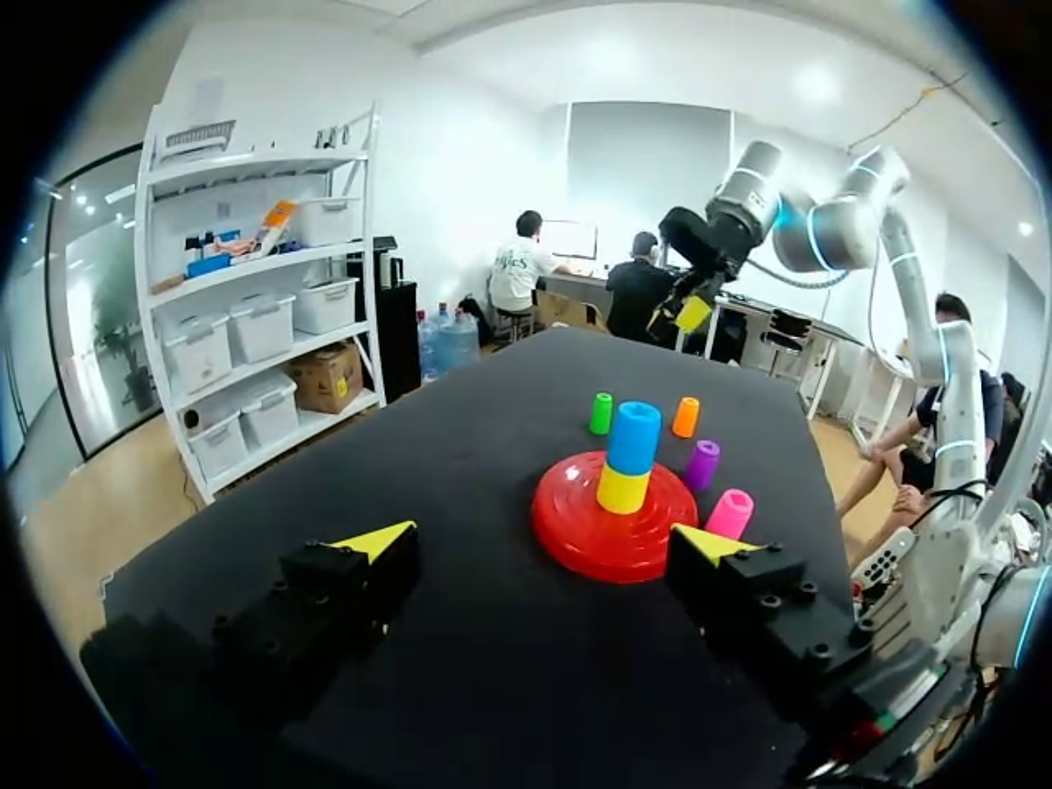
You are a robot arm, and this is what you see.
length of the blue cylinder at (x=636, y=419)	6.4 centimetres.
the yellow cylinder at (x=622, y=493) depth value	30.6 centimetres.
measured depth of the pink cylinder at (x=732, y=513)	28.0 centimetres.
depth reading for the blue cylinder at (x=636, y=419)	28.1 centimetres.
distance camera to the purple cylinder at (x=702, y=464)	36.9 centimetres.
